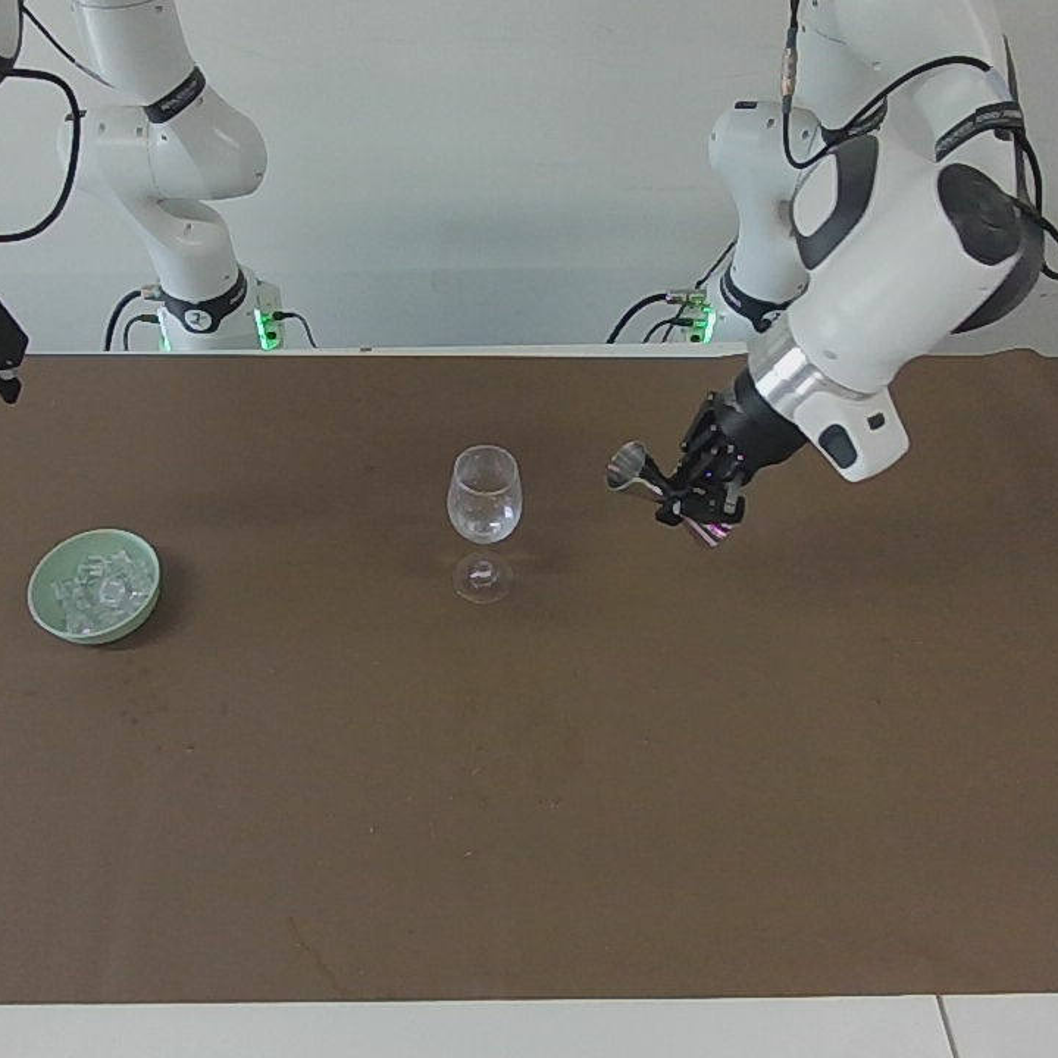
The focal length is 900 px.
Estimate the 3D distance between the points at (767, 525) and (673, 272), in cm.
98.6
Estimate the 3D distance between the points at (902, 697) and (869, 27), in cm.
64.0
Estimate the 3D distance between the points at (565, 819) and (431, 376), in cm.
61.8
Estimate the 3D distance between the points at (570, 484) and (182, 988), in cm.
67.5
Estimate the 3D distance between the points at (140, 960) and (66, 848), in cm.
13.3
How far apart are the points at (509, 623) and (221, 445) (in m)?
0.44
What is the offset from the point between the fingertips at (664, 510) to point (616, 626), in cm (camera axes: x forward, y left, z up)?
18.4, 1.8, -12.5
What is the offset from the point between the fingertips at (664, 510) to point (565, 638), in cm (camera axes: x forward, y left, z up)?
17.4, 7.6, -13.7
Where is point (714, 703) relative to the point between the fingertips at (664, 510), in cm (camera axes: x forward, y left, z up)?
13.1, -7.8, -20.0
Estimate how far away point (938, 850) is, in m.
0.86
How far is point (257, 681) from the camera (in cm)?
95.8
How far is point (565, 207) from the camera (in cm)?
177.5
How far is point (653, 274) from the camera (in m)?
1.93
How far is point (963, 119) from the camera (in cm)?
70.0
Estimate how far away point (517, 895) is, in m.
0.84
